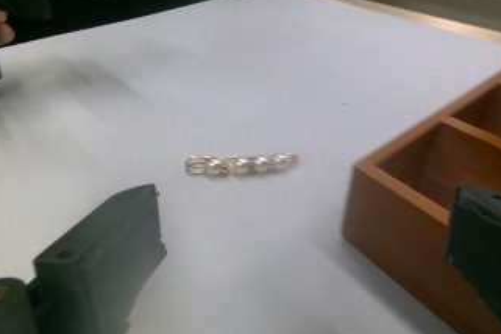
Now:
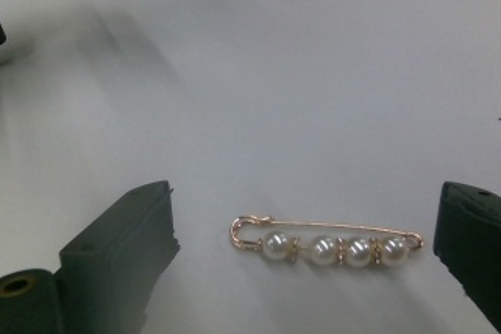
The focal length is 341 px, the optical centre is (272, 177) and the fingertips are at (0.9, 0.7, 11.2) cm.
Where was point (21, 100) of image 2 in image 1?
[19, 117]
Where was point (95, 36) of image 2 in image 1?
[71, 76]
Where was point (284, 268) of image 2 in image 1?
[219, 177]
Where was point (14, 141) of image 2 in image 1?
[21, 142]
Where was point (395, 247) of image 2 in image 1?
[281, 158]
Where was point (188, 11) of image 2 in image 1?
[142, 59]
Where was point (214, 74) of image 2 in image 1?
[167, 93]
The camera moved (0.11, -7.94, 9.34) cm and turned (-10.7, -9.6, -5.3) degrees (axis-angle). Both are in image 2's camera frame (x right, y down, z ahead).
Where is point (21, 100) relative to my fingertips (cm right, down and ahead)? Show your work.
Same point in image 1: (19, 117)
Lens distortion: small
Corrected for the turn = (19, 117) rotated by (10.7, 9.6, 5.3) degrees = (97, 38)
Shift in x = 97 − 21 = 76 px
Pixels from centre = 97 − 272 = -175 px
Depth = (focal length × move right − pixels from centre × move ahead) / shift = (341 × 0.11 − (-175) × 9.34) / 76 = (37.51 − (-1634.5)) / 76 = 1672.01 / 76 = 22.0 cm
Right of the camera ≈ -16.4 cm
Down from the camera ≈ -5.0 cm
From the fingertips = (right, down, depth) − fingertips = (-16.4, -5.0, 22.0) − (0.9, 0.7, 11.2) = (-17.3, -5.7, 10.8) cm
If I closed now, would that point be between the fingertips? no
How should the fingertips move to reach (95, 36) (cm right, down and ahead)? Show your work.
Same point in image 1: (71, 76)
Lens distortion: small
Corrected for the turn = (71, 76) rotated by (10.7, 9.6, 5.3) degrees = (142, -3)
Shift in x = 142 − 95 = 47 px
Pixels from centre = 142 − 272 = -130 px
Depth = (focal length × move right − pixels from centre × move ahead) / shift = (341 × 0.11 − (-130) × 9.34) / 47 = (37.51 − (-1214.2)) / 47 = 1251.71 / 47 = 26.6 cm
Right of the camera = (x − centre x) × depth / focal length = (95 − 272) × 26.6 / 341 = -13.8 cm
Down from the camera = (y − centre y) × depth / focal length = (36 − 177) × 26.6 / 341 = -11.0 cm
From the fingertips = (right, down, depth) − fingertips = (-13.8, -11.0, 26.6) − (0.9, 0.7, 11.2) = (-14.7, -11.7, 15.4) cm
If I closed now, would that point be between the fingertips? no
